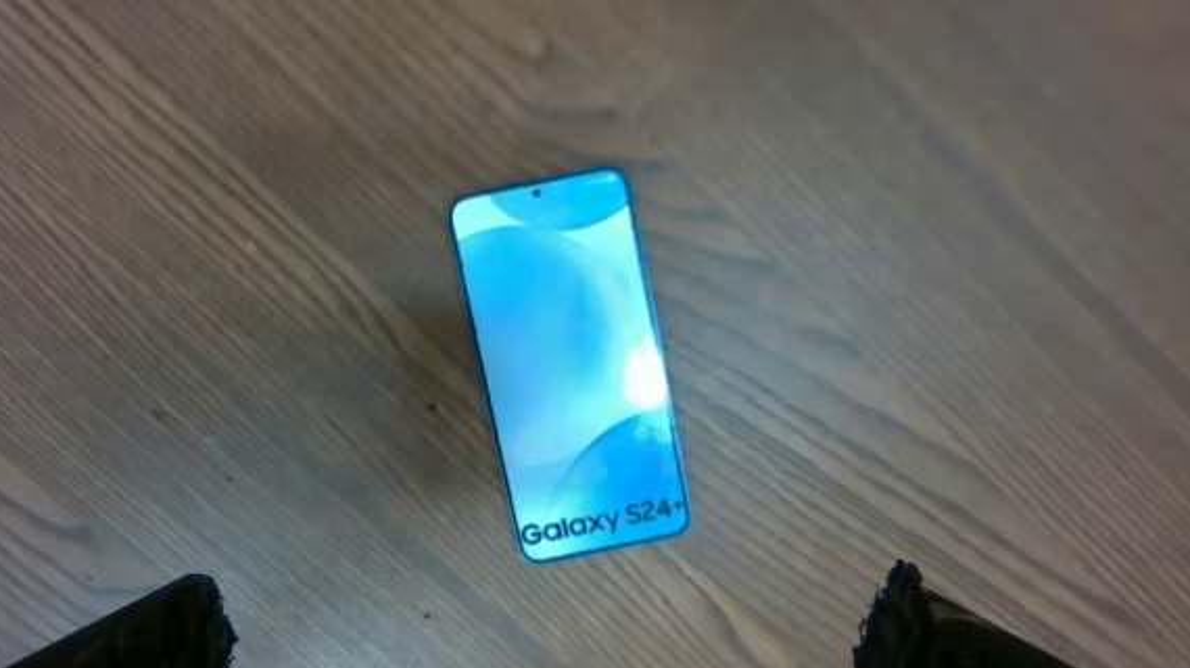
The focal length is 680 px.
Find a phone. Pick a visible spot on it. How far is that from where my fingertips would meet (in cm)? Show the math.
Where the fingertips would meet: pixel (552, 616), depth: about 9.5 cm
Phone: pixel (554, 280), depth: about 27.6 cm
Forward = object depth - fingertip depth = 27.6 - 9.5 = 18.1 cm
Right of the fingertips: about -0.1 cm
Down from the fingertips: about -7.3 cm
Distance = sqrt(forward^2 + right^2 + down^2) = sqrt(18.1^2 + (-0.1)^2 + (-7.3)^2) = 19.5 cm
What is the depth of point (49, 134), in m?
0.276
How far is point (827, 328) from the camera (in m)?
0.292
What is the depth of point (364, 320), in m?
0.287
